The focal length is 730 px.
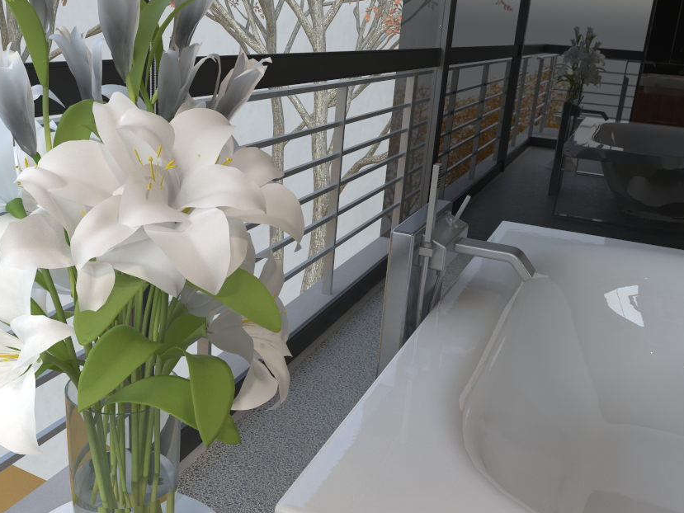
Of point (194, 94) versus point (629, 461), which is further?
point (629, 461)

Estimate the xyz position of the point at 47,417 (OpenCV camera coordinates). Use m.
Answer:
(-0.95, 0.52, 2.33)

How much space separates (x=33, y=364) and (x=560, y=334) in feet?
6.45

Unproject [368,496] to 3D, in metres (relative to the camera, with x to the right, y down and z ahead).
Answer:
(0.04, 0.37, 1.11)

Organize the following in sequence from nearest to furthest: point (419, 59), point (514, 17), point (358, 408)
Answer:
1. point (358, 408)
2. point (419, 59)
3. point (514, 17)

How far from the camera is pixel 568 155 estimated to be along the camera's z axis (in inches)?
150

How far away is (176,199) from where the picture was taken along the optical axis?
2.47 ft

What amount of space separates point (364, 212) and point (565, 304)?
1.85m

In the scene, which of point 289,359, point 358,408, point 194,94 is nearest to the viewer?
point 358,408

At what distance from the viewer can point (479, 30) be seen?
380 centimetres

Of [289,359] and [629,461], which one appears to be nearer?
[629,461]

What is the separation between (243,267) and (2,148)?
0.29m

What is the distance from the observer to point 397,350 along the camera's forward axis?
1.86 meters

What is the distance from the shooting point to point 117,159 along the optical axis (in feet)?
2.32

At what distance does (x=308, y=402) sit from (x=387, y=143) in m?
2.35

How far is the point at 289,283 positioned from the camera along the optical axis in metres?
3.29

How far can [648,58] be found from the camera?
11.6 feet

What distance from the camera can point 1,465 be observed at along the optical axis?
352 centimetres

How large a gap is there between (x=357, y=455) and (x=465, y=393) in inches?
14.6

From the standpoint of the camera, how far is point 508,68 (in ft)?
12.4

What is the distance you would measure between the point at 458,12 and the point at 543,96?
2.02 feet

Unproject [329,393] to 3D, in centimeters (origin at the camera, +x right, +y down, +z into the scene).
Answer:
(-4, 46, 244)

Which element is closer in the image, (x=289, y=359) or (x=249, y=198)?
(x=249, y=198)
